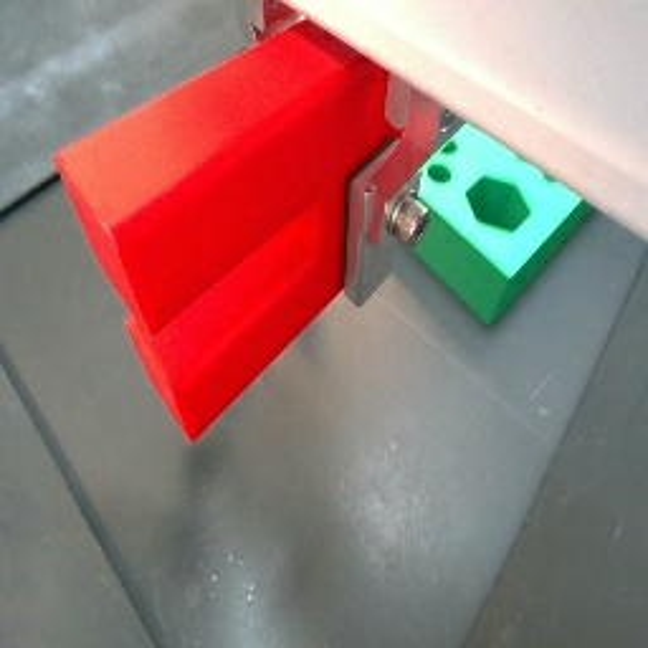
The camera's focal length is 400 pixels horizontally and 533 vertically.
Operator: Ranking the spot at [621, 456] and the spot at [148, 451] by distance from the camera, which comes out farther?
Robot: the spot at [148, 451]
Operator: Ranking the spot at [294, 105] and the spot at [297, 613] by distance from the camera, which comes out farther?
Robot: the spot at [297, 613]
Operator: Ranking the spot at [234, 120] and the spot at [332, 502] by distance from the camera, which comes out farther?
Robot: the spot at [332, 502]
Operator: Please tell me the depth of the spot at [51, 418] as seen from the camera.
Robot: 30.4 cm
